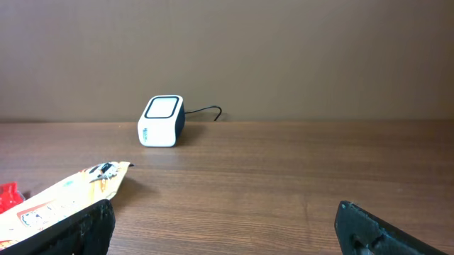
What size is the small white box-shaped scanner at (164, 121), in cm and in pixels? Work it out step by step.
True size ~ 10.4 cm
Edge pixels: (139, 121), (184, 121)
Apparent size = 184 - 139 = 45 px
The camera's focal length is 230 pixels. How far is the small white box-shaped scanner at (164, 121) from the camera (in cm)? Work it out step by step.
Distance = focal length * true size / apparent size = 230 * 10.4 / 45 = 53.2 cm
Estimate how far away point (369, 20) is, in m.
0.499
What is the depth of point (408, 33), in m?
0.499
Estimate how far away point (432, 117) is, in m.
0.566
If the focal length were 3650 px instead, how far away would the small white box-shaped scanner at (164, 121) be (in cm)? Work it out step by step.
Distance = focal length * true size / apparent size = 3650 * 10.4 / 45 = 843.6 cm
